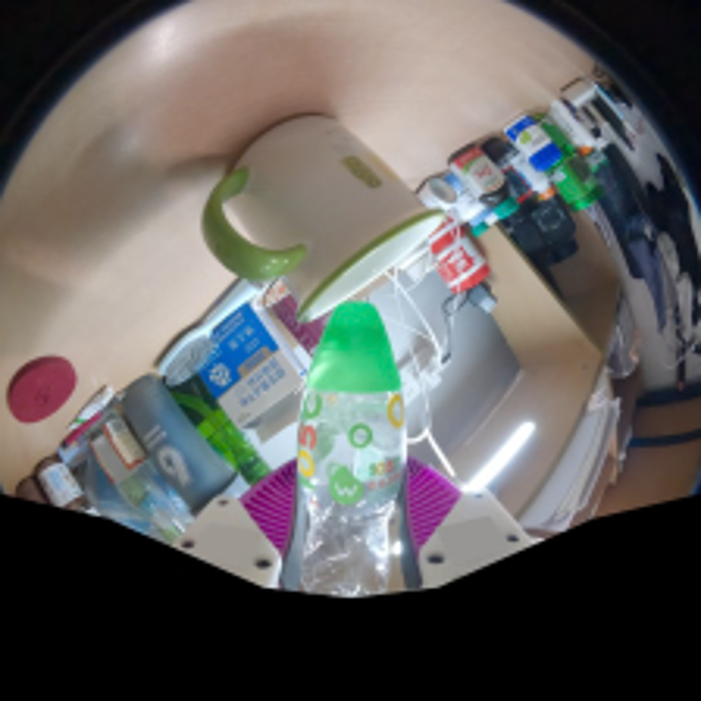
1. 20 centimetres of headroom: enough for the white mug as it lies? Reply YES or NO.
YES.
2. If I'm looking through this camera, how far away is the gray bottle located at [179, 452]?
Around 25.3 centimetres.
